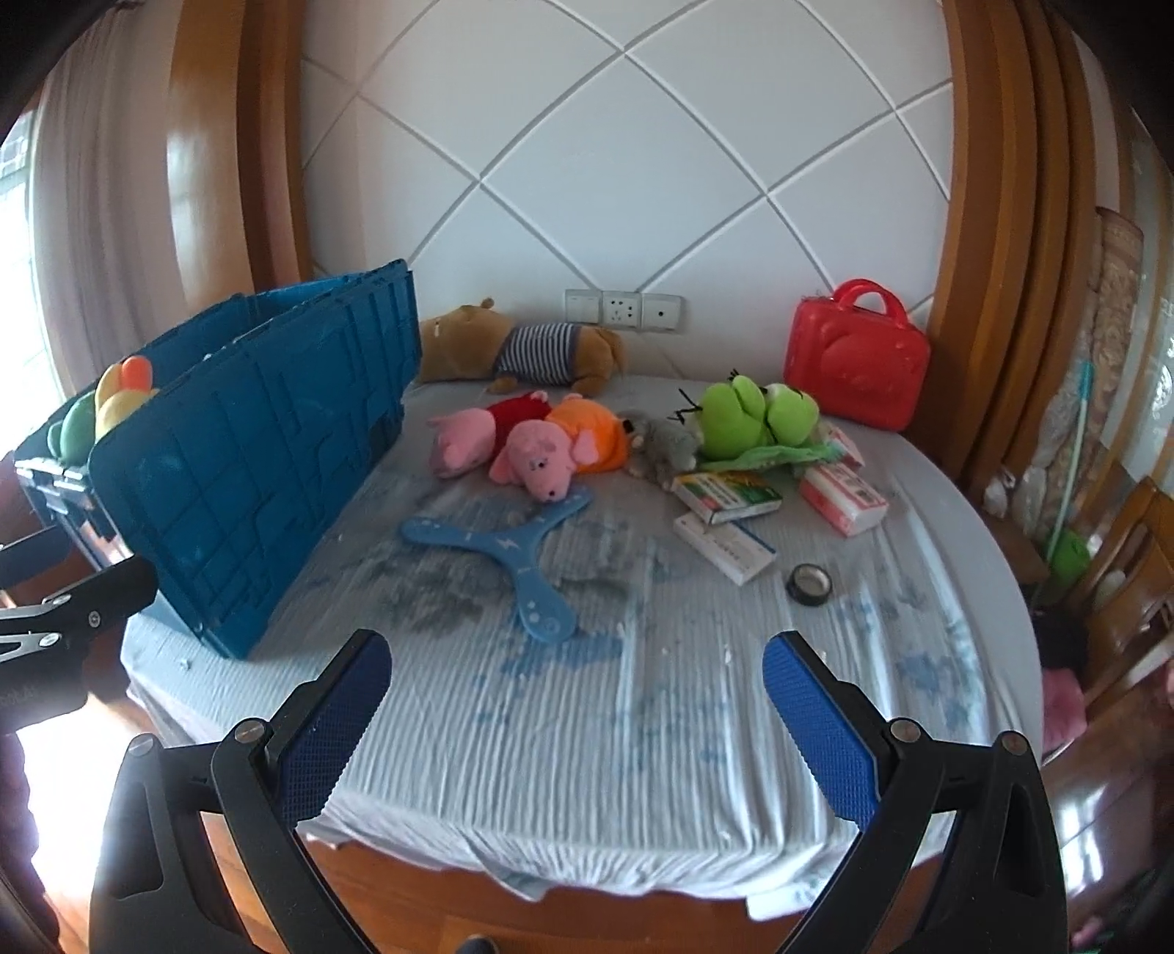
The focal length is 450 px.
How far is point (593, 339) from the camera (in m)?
0.831
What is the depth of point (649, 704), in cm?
38.5
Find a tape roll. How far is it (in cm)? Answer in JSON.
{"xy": [810, 584], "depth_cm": 47.6}
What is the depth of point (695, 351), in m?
0.944
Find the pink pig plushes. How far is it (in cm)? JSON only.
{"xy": [544, 445], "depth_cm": 58.5}
